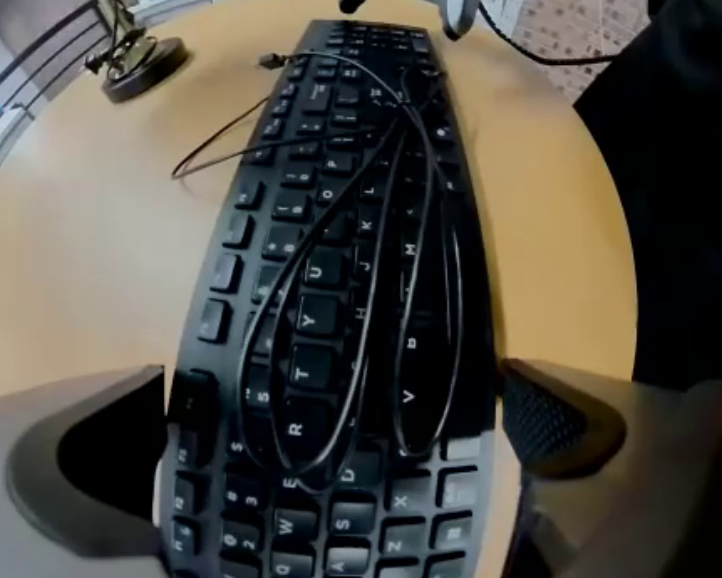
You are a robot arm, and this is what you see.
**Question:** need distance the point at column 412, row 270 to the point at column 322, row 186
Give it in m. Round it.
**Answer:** 0.06

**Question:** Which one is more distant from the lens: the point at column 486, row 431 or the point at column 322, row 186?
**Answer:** point at column 322, row 186

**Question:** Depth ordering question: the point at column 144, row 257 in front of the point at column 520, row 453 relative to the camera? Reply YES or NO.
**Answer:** NO.

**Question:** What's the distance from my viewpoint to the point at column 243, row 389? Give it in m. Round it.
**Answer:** 0.10

